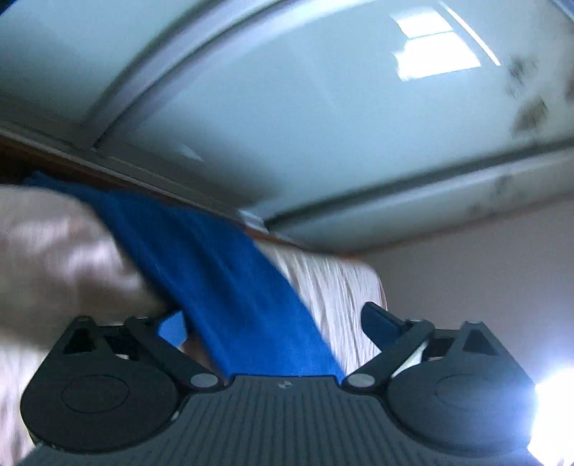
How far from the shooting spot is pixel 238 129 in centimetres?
52.6

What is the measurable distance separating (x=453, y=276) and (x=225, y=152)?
4.586 feet

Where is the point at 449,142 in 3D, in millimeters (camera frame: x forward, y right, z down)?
(601, 462, -272)

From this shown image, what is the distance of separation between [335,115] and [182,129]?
326 mm

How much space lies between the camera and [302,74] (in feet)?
1.302

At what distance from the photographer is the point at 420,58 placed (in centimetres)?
33.9

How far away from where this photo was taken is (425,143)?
607 millimetres

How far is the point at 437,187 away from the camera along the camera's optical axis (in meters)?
0.778

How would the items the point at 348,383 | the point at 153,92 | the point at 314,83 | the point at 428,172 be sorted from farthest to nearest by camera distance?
the point at 428,172, the point at 314,83, the point at 153,92, the point at 348,383

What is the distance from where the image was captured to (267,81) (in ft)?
1.339

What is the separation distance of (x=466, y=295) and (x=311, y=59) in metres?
1.476

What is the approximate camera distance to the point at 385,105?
48.0 centimetres

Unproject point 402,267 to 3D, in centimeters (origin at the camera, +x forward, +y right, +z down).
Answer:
(148.4, 71.2, 16.6)

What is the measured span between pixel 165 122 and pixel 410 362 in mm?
556

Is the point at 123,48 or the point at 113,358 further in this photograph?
the point at 123,48

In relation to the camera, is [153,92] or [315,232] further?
[315,232]

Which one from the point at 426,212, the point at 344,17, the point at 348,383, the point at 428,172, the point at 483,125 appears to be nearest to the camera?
the point at 348,383

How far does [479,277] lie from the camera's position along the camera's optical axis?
48.08 inches

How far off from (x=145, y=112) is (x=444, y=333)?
1.550ft

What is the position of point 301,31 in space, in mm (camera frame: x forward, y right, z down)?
(304, 25, -311)

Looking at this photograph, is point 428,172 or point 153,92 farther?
point 428,172

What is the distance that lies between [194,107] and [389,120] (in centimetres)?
42.1

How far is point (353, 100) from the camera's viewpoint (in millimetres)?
467
